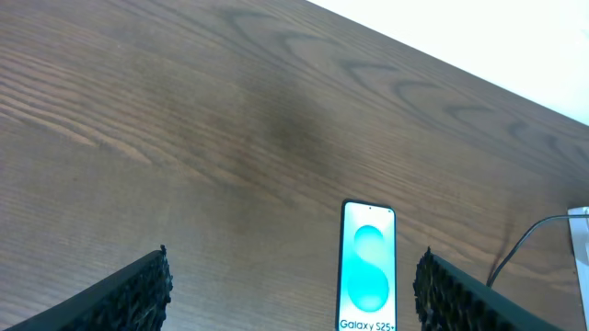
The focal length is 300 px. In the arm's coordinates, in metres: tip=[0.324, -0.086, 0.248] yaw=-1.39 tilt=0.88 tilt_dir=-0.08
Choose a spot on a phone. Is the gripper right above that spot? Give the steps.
Phone: pixel (366, 279)
Spot straight below the gripper: (224, 280)
Gap right in the image: about 0.168 m
Gap up in the image: about 0.005 m
Image right, in the arm's axes = (cos(yaw), sin(yaw)) = (cos(-1.39), sin(-1.39)) = (0.180, -0.984)
Image up, in the arm's axes = (-sin(yaw), cos(yaw)) = (0.984, 0.180)
Move = gap right * image right + gap up * image up = 0.168 * (0.180, -0.984) + 0.005 * (0.984, 0.180) = (0.035, -0.164) m
Goal = tip + move = (0.324, -0.086) + (0.035, -0.164) = (0.359, -0.250) m
Distance to move = sqrt(0.035^2 + (-0.164)^2) = 0.168 m
Lined up (within 0.02 m)? 0.168 >= 0.02, so no
